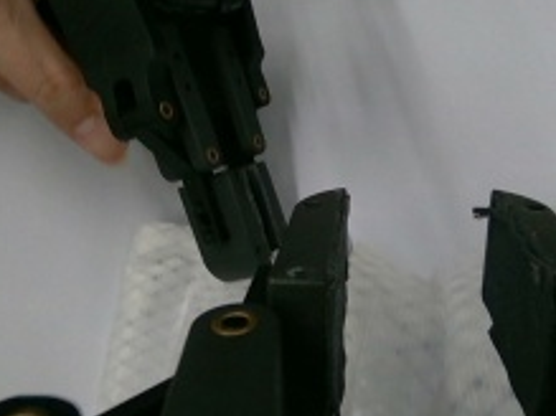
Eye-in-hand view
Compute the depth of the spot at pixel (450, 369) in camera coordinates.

19.4 centimetres

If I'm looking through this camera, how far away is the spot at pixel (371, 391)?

19.2 centimetres

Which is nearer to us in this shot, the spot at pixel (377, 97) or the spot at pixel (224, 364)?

the spot at pixel (224, 364)

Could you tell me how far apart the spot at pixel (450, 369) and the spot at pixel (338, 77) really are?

14.3 centimetres

